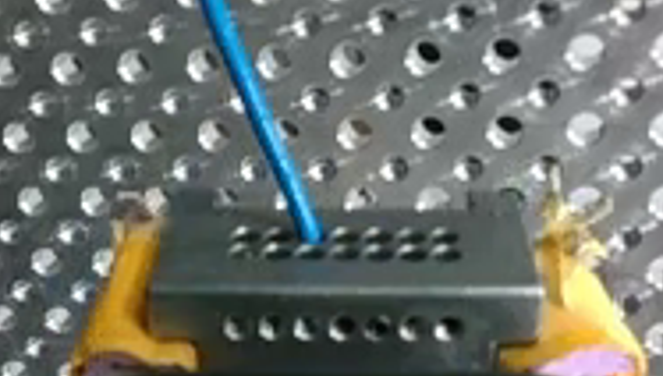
Any idea how far point (136, 1) is from point (452, 90)? Give it in centimetres. Tell me briefly.
Looks like 8.7 centimetres.
Depth estimate for point (179, 154), please. Give it in centimetres. Tell me briefly.
Approximately 29.9 centimetres.
Along the viewing direction, how far away is point (352, 193)? Give it in centimetres. Tell me briefly.
29.1 centimetres from the camera.
Estimate the distance from the camera to point (249, 37). Give it in centimetres. Answer in a sentence.
It's 28.1 centimetres away.
Would you say point (565, 94) lies more than 20 centimetres from where the camera is? Yes or no?
Yes.
Tell me how far into the scene point (505, 23) sits, measured from the camera. Give it in centimetres. Answer in a sentence.
The camera is 26.3 centimetres from point (505, 23).
